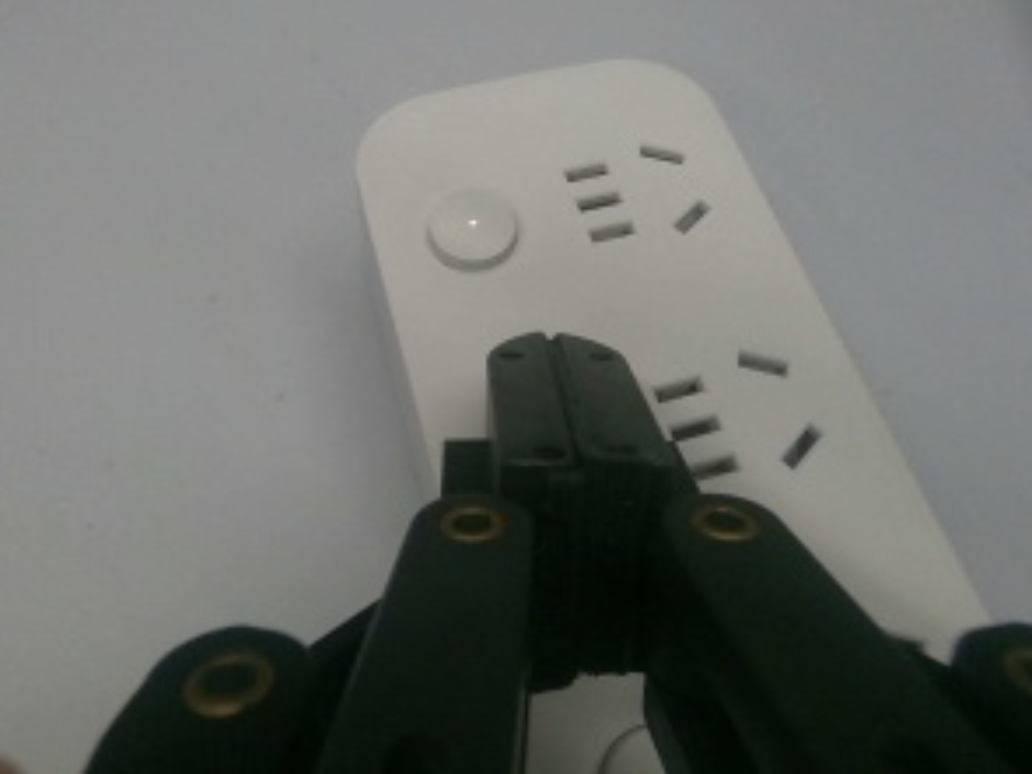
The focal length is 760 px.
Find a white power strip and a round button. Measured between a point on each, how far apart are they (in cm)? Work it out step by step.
White power strip: at (634, 264), depth: about 13.3 cm
Round button: at (474, 229), depth: about 13.2 cm
Difference in the image plane: about 2.9 cm
Depth difference = 13.3 - 13.2 = 0.1 cm
Distance = sqrt(difference in the image plane^2 + depth difference^2) = sqrt(2.9^2 + 0.1^2) = 2.9 cm
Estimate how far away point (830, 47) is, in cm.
19.8
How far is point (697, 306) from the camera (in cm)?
12.9
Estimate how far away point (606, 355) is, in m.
0.095
